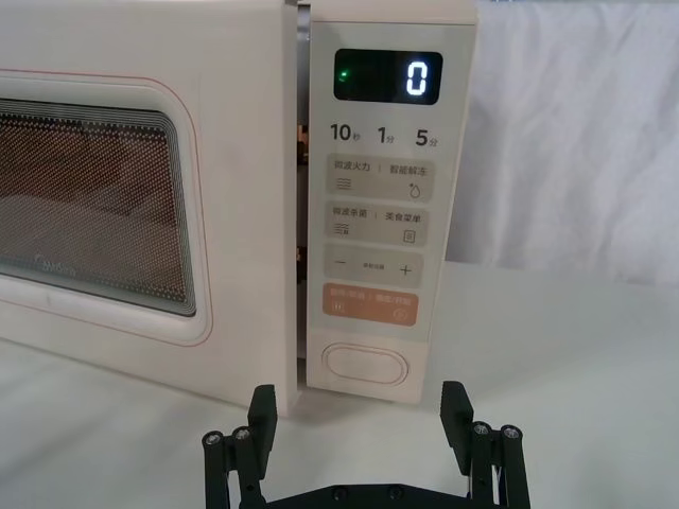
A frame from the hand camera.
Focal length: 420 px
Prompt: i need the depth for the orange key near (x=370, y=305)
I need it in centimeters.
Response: 26.2

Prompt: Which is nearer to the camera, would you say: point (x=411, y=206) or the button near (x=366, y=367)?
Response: point (x=411, y=206)

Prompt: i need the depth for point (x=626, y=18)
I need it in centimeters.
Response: 48.0

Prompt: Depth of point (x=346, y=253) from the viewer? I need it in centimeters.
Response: 25.1

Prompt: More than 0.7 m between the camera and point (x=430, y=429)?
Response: Nope

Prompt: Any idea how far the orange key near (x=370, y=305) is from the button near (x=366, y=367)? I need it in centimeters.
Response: 4.8

